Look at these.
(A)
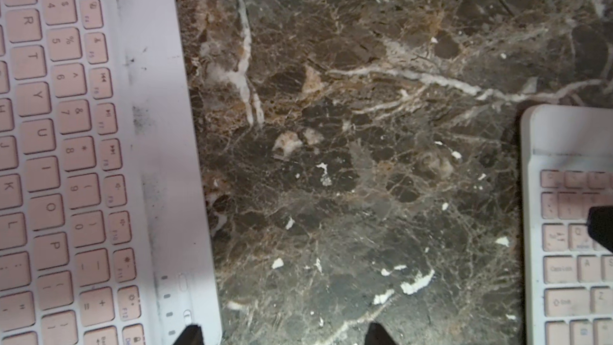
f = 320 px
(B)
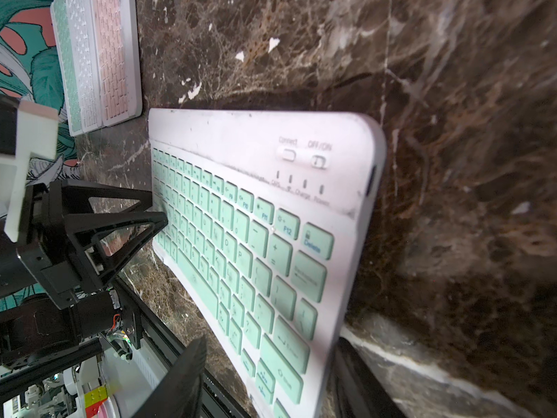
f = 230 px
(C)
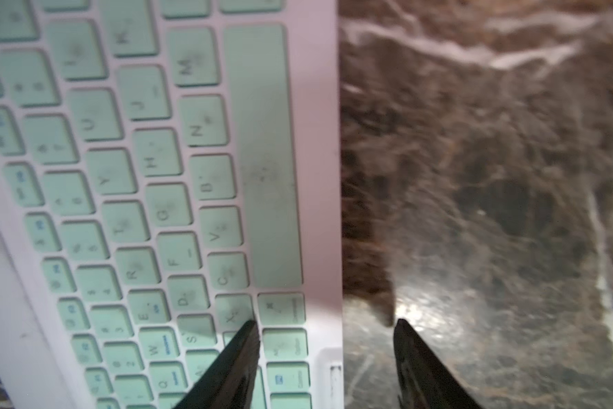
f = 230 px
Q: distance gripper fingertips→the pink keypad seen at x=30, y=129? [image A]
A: 14.5 cm.
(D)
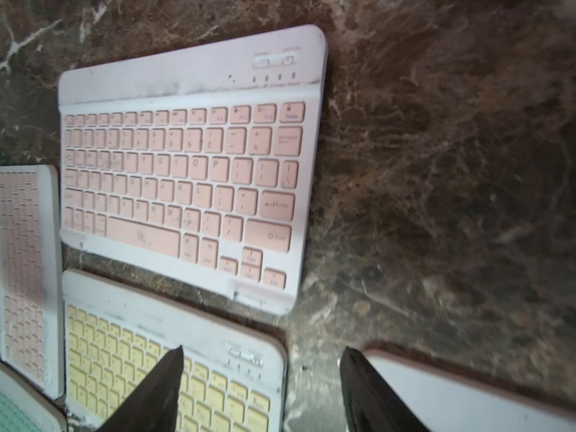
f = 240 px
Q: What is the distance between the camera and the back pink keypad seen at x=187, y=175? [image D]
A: 17.2 cm.
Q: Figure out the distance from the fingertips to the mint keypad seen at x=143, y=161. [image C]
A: 8.9 cm.
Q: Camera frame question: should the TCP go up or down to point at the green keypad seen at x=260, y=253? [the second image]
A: Up.
